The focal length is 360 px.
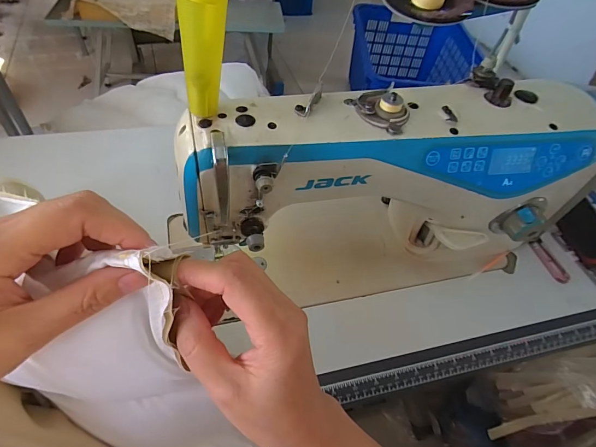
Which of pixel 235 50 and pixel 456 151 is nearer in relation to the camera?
pixel 456 151

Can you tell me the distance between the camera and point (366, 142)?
331 mm

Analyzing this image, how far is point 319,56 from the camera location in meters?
2.27

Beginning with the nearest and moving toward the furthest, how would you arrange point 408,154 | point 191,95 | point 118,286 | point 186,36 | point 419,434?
point 118,286
point 186,36
point 191,95
point 408,154
point 419,434

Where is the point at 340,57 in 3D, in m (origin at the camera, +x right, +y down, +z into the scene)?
(0.232, -0.925, 2.026)

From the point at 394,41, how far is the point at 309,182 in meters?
2.03

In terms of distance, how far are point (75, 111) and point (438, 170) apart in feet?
3.03

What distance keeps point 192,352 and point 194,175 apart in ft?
0.56

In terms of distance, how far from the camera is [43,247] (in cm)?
15.0

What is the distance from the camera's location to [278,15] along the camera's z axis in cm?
174.1

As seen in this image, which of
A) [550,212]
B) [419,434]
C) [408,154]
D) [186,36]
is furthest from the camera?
[419,434]

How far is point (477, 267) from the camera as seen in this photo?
51.7 centimetres

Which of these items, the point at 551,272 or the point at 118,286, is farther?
the point at 551,272

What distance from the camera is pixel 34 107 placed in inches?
71.31

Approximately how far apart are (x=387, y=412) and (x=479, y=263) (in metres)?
0.67

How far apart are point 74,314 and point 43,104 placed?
7.074 ft

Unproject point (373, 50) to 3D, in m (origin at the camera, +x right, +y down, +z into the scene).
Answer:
(0.423, -0.981, 2.061)

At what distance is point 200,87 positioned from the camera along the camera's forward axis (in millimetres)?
298

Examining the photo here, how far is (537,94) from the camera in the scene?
15.85 inches

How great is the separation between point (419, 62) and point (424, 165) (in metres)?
2.00

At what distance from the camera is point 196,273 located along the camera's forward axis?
0.18 meters

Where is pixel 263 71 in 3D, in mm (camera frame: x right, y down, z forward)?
(-181, -793, 1875)

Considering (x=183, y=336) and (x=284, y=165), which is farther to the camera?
(x=284, y=165)
